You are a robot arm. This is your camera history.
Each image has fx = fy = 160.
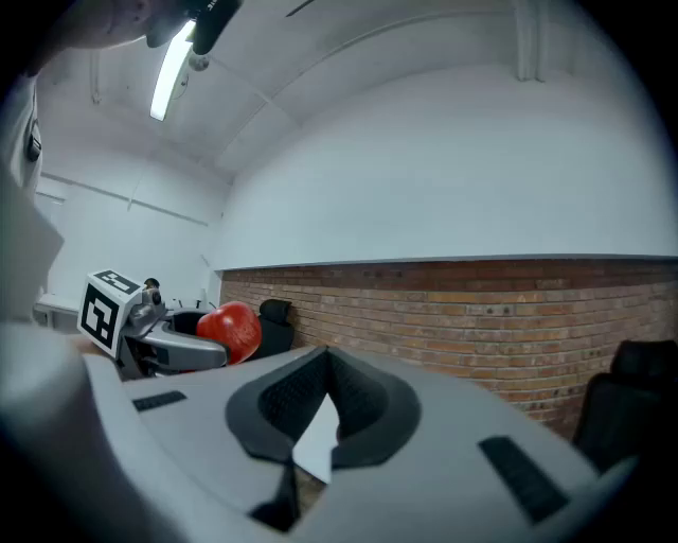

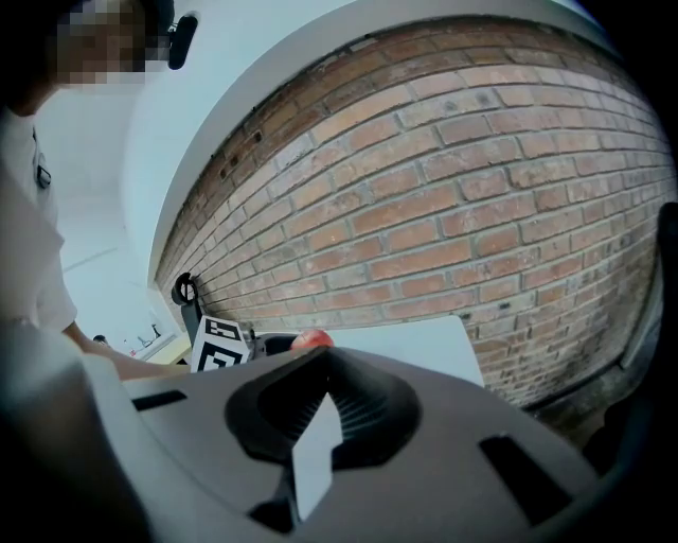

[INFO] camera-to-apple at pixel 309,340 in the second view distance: 0.25 m
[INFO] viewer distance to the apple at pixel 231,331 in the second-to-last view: 0.16 m
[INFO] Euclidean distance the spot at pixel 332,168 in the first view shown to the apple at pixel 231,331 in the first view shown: 1.15 m
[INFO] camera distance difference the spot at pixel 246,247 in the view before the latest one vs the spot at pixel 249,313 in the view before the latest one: 1.26 m
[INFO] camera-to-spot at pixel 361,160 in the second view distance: 0.29 m
